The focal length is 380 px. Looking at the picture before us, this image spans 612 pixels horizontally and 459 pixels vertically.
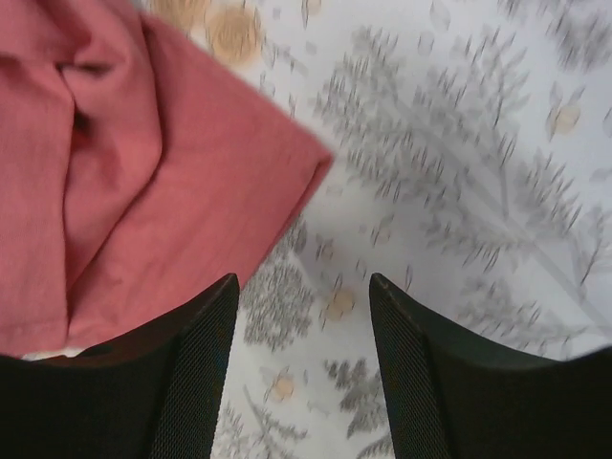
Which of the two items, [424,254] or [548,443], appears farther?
[424,254]

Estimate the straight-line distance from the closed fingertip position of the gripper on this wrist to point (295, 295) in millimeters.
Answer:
43

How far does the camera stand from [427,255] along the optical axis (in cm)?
16.4

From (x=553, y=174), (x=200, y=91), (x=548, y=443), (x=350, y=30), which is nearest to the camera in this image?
(x=548, y=443)

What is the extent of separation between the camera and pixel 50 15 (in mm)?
168

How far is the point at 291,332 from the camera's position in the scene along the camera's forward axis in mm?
193

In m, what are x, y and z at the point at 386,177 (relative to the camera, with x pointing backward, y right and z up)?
(-0.167, 0.036, 0.025)

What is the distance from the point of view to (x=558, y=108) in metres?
0.141

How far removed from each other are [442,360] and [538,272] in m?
0.105

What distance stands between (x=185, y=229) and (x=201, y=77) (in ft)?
0.266

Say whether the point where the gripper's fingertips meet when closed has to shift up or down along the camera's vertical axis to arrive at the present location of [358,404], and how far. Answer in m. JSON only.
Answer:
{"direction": "down", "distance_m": 0.065}

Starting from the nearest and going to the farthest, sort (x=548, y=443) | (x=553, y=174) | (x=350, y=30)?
(x=548, y=443) < (x=553, y=174) < (x=350, y=30)

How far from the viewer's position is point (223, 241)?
0.658 ft

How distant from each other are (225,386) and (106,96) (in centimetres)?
16.4

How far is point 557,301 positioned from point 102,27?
22.9cm

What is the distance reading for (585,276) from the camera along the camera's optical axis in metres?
0.144

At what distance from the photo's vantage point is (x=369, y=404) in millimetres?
183

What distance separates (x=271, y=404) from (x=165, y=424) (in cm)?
14.0

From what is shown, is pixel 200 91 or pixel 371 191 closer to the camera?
pixel 371 191

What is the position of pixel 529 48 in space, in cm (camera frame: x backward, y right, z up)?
(-14.2, 8.5, 7.1)

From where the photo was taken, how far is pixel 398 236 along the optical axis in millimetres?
168

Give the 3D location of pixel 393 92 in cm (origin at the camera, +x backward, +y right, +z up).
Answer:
(-16.2, 3.8, 6.1)

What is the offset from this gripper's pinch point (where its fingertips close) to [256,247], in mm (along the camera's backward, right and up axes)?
(-45, -24, 12)

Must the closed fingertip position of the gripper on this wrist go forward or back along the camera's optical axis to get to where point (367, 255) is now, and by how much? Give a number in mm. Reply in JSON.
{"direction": "forward", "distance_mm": 25}

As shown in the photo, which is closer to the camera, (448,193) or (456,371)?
(456,371)

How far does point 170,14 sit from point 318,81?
93mm

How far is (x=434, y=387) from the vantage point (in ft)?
0.242
